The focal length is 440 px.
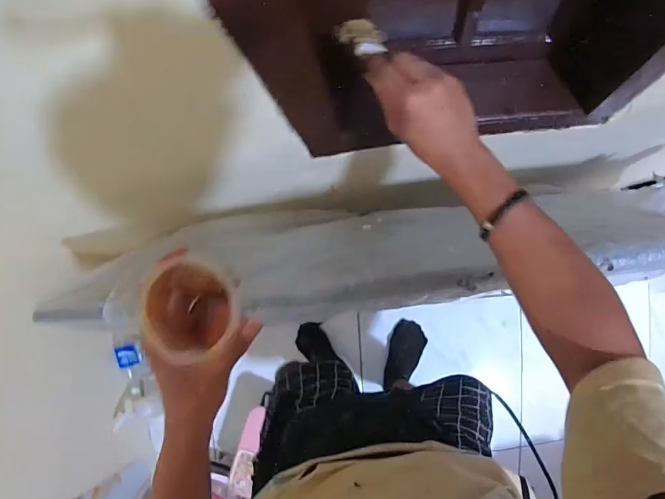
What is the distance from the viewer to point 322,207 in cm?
82.2

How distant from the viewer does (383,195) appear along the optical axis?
838mm

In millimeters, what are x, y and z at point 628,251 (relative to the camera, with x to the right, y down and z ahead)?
(380, 5, 466)

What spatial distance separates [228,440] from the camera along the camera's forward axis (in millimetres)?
1197

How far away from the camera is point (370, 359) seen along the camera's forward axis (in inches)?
48.08

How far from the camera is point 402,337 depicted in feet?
4.01

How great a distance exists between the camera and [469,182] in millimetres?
370

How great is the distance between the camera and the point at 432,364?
1187 millimetres

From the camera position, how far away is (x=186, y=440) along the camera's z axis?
1.029 feet

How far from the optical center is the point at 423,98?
347 millimetres
